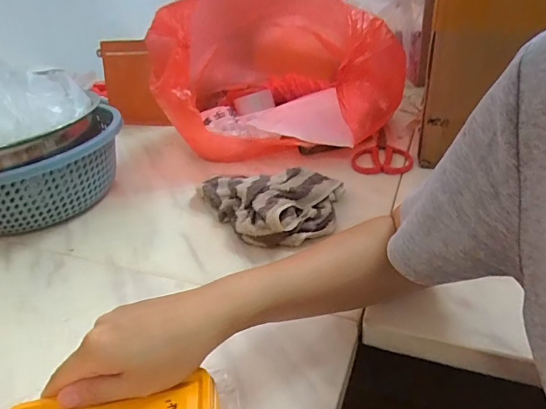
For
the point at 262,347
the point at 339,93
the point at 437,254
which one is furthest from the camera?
the point at 339,93

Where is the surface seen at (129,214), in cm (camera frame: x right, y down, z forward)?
(-22.9, 1.6, 63.9)

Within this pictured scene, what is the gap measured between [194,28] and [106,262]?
1.462ft

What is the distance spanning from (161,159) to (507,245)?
26.54 inches

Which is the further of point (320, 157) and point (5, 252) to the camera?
point (320, 157)

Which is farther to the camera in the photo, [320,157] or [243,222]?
[320,157]

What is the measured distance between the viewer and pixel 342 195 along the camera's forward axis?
0.59 metres

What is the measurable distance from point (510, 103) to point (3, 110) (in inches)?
21.38

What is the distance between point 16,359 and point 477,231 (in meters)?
0.43

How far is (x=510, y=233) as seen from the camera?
24.5 cm

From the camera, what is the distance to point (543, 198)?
216mm

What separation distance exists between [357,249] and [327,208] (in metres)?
0.20

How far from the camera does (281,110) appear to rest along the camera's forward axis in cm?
83.5

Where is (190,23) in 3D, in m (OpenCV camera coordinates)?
(-0.142, -0.310, 0.685)

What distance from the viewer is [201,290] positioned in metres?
0.29

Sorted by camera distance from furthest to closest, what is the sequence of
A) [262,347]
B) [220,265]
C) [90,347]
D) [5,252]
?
[5,252]
[220,265]
[262,347]
[90,347]

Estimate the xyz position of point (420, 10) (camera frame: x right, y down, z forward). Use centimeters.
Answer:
(42.3, -55.8, 115.2)

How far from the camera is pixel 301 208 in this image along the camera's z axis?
0.55m

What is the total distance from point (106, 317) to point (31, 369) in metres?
0.18

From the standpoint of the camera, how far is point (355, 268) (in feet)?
1.12

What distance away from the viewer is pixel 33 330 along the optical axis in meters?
0.43

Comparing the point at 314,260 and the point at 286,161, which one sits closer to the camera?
the point at 314,260

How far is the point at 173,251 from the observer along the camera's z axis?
21.42 inches
